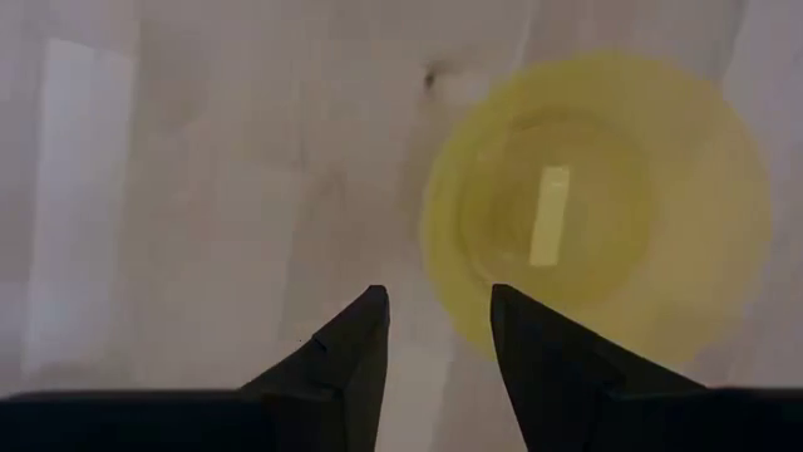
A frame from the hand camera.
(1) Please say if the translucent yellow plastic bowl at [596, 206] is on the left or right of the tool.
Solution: right
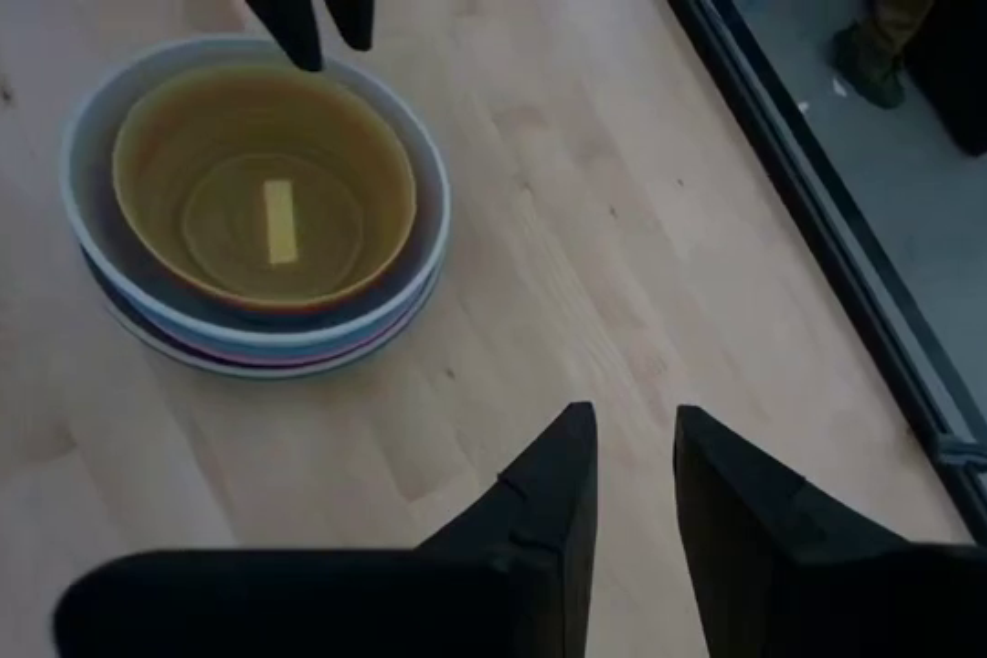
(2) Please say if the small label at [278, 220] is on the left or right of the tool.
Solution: left
